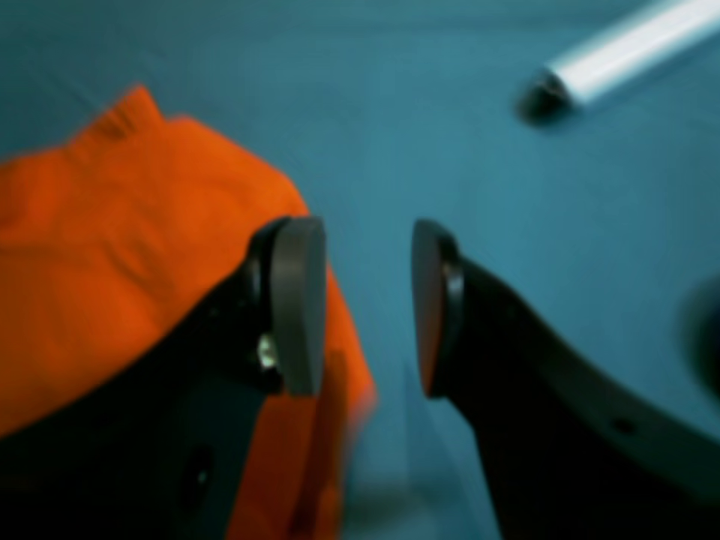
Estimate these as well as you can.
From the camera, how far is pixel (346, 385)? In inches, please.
7.2
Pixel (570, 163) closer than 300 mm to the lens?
yes
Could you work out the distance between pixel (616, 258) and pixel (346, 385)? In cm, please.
12.5
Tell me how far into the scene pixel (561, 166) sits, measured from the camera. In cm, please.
17.4
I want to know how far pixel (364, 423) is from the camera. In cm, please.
18.2
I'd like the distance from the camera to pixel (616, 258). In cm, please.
16.6
